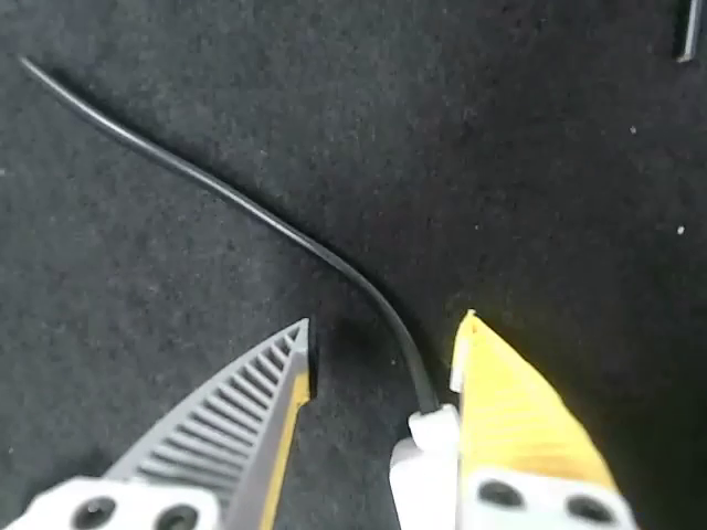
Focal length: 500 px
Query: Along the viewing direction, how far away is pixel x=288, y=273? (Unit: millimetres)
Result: 129 mm
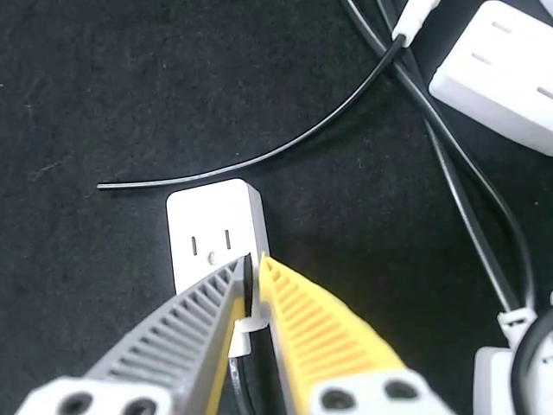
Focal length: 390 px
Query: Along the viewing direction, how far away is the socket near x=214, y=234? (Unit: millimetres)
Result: 127 mm
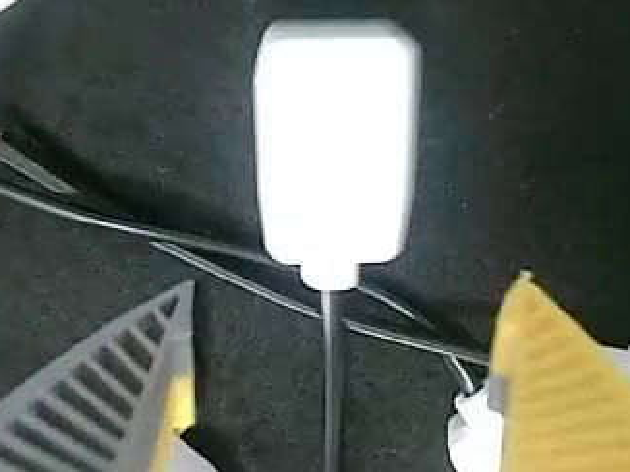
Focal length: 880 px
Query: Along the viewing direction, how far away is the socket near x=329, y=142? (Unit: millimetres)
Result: 142 mm
